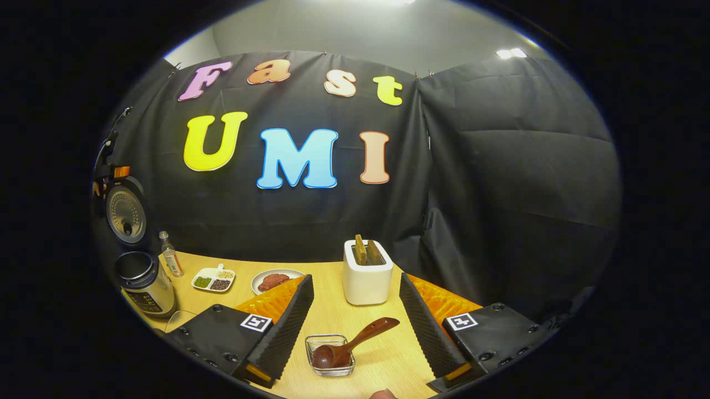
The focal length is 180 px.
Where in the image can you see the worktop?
(382, 354)

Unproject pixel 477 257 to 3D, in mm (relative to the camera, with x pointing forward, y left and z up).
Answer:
(636, -551, -279)

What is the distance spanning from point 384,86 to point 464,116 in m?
0.57

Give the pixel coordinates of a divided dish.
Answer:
[213, 279]

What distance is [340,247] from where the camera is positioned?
899 millimetres

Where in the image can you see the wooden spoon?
(355, 343)

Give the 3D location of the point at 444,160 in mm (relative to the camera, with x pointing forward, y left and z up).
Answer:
(852, -472, 260)

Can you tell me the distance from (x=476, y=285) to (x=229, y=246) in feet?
3.86

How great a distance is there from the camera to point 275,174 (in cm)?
73.9

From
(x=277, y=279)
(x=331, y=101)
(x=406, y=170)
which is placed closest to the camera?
(x=277, y=279)

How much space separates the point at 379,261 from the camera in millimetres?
449

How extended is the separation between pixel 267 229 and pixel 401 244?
738mm

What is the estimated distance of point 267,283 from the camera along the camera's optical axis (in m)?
0.48

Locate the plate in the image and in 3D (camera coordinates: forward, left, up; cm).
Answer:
(257, 283), at (47.2, 32.8, -30.4)

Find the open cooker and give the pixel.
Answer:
(141,280)

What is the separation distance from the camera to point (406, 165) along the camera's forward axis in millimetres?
979

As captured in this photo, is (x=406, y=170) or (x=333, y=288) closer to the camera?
(x=333, y=288)

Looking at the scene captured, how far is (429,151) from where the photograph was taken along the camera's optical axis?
954 mm

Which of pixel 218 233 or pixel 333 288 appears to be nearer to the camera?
pixel 333 288

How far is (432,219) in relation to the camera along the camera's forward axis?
35.52 inches

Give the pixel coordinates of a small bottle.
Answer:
(172, 257)

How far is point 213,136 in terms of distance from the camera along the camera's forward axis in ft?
1.90

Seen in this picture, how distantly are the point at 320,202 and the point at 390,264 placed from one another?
514 mm
